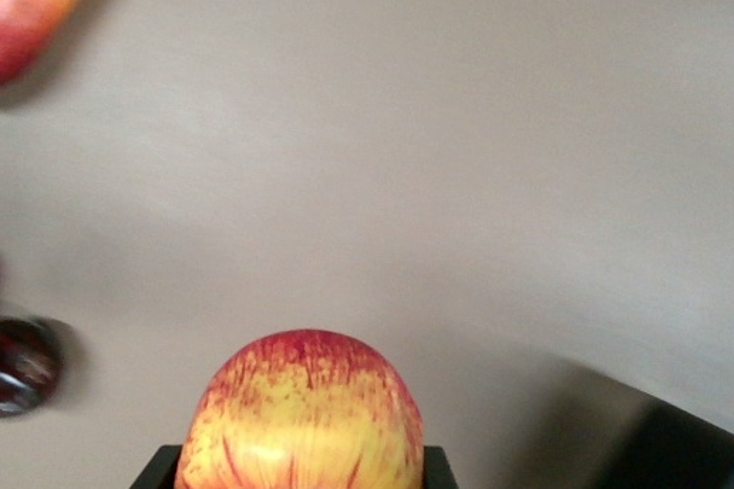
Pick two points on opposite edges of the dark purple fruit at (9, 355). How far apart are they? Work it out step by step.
Real span ≈ 5.8 cm
Edges: (9, 319), (9, 417)
Span in the image = 417 - 319 = 98 px
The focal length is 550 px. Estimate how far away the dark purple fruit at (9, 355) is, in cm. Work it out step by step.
Distance from the camera = focal length × real span / span in the image = 550 × 5.8 / 98 = 32.6 cm
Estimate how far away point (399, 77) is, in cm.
33.4
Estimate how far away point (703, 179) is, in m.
0.34
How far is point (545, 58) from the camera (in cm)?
32.9
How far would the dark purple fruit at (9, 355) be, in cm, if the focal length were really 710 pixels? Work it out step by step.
Distance from the camera = focal length × real span / span in the image = 710 × 5.8 / 98 = 42.0 cm
